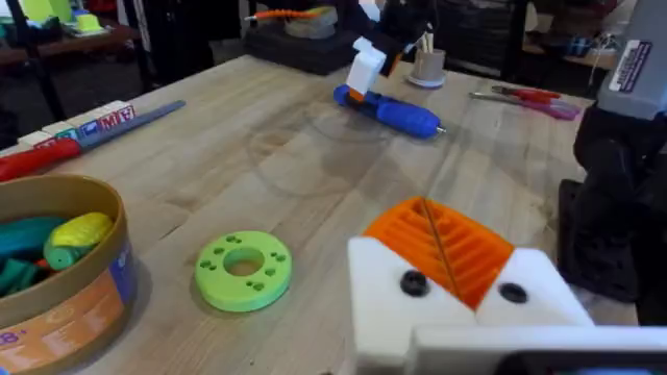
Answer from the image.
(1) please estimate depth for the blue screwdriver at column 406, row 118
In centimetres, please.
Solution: Approx. 60.4 cm.
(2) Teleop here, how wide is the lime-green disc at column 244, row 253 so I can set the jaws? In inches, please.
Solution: Approx. 3.4 in.
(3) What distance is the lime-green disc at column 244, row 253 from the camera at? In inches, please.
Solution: Approx. 14.8 in.
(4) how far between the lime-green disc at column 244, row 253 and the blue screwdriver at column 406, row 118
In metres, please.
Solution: Approx. 0.356 m.
